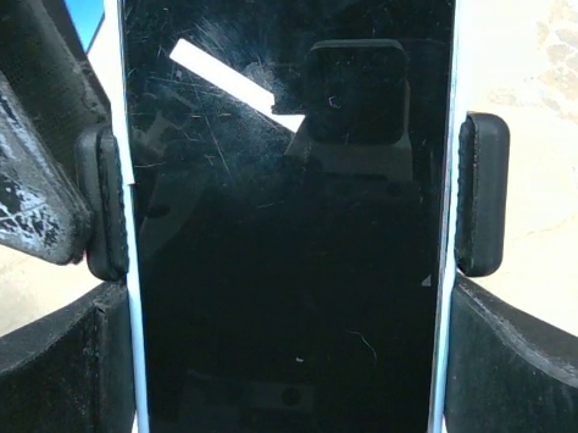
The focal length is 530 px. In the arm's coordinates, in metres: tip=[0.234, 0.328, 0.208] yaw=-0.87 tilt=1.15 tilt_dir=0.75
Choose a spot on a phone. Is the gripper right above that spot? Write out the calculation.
Phone: at (288, 138)
Going straight down, the gripper lands at: (290, 273)
Error right in the picture ≈ 0.004 m
Error up in the picture ≈ 0.024 m
Picture right, in the arm's axes = (cos(yaw), sin(yaw)) = (cos(-0.87), sin(-0.87)) = (0.645, -0.764)
Picture up, in the arm's axes = (-sin(yaw), cos(yaw)) = (0.764, 0.645)
Move = error right × picture right + error up × picture up = 0.004 × (0.645, -0.764) + 0.024 × (0.764, 0.645) = (0.021, 0.012) m
Goal = tip + move = (0.234, 0.328) + (0.021, 0.012) = (0.255, 0.340) m
Distance to move = √(0.021² + 0.012²) = 0.024 m
Lined up (within 0.02 m)? 0.024 ≥ 0.02, so no
